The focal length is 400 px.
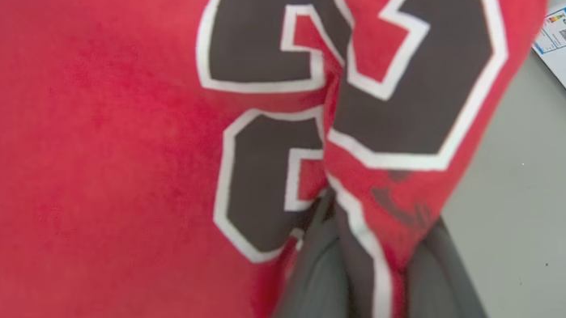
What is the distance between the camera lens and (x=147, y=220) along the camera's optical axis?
0.137m

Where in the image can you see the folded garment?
[58, 175]

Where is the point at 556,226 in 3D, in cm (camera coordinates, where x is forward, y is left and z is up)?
(58.2, -45.2, -11.7)

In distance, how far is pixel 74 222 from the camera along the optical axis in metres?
0.139

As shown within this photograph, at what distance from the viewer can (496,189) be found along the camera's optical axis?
22.08 inches

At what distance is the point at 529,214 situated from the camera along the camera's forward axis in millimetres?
575

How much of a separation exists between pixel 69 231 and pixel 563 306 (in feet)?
2.273

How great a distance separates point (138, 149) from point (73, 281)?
45 millimetres

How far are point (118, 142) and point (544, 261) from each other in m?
0.655

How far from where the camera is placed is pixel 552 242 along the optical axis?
0.575 m

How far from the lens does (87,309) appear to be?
13.9 cm

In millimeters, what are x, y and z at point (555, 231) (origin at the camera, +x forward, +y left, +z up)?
(579, -449, -125)

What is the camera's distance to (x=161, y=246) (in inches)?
5.37

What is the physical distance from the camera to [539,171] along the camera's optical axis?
591mm
